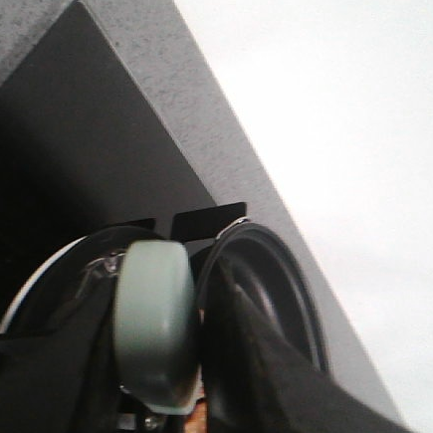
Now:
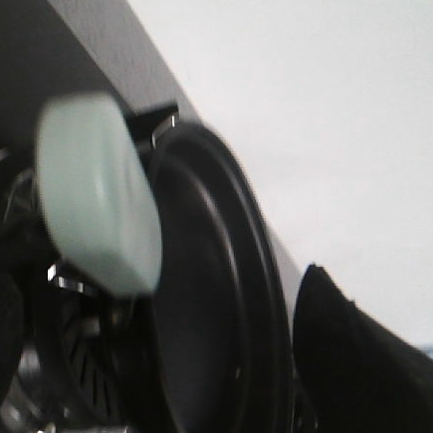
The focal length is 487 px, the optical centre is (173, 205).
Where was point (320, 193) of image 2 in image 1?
[413, 295]
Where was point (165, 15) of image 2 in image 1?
[258, 108]
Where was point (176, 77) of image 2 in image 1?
[265, 164]
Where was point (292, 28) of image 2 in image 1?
[386, 129]
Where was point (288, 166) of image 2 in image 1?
[378, 262]
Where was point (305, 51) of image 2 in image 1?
[399, 151]
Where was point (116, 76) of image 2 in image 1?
[202, 164]
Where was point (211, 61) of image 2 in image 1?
[300, 152]
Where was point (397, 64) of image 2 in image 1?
out of view
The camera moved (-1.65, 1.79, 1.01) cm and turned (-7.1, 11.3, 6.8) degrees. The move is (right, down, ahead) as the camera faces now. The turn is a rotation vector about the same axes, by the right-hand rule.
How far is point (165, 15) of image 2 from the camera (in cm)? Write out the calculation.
In image 1: (258, 108)
Lens distortion: small
With the camera's turn undone = (258, 108) rotated by (7.1, -11.3, -6.8) degrees = (146, 41)
Shift in y = 41 - 15 = 26 px
Pixels from centre = 41 - 205 = -164 px
Depth = (focal length × move down - pixels from centre × move ahead) / shift = (487 × 1.79 - (-164) × 1.01) / 26 = (871.73 - (-165.64)) / 26 = 1037.37 / 26 = 39.9 cm
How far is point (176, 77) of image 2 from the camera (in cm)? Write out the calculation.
In image 1: (265, 164)
Lens distortion: small
With the camera's turn undone = (265, 164) rotated by (7.1, -11.3, -6.8) degrees = (160, 98)
Shift in y = 98 - 77 = 21 px
Pixels from centre = 98 - 205 = -107 px
Depth = (focal length × move down - pixels from centre × move ahead) / shift = (487 × 1.79 - (-107) × 1.01) / 21 = (871.73 - (-108.07)) / 21 = 979.8 / 21 = 46.7 cm
